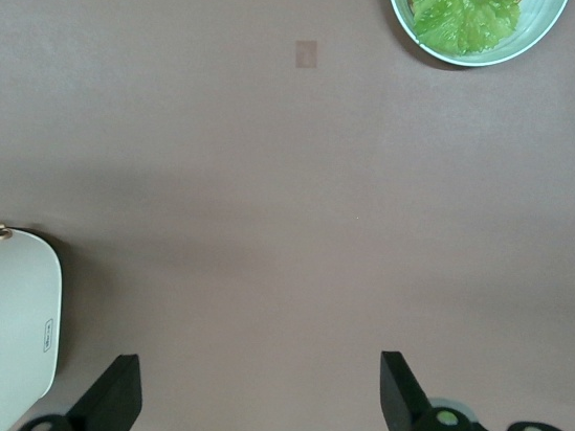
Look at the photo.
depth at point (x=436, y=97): 46.7 cm.
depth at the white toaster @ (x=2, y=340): 40.8 cm.
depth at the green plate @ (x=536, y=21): 43.0 cm.
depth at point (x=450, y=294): 51.7 cm.
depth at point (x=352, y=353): 53.6 cm.
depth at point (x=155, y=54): 45.8 cm.
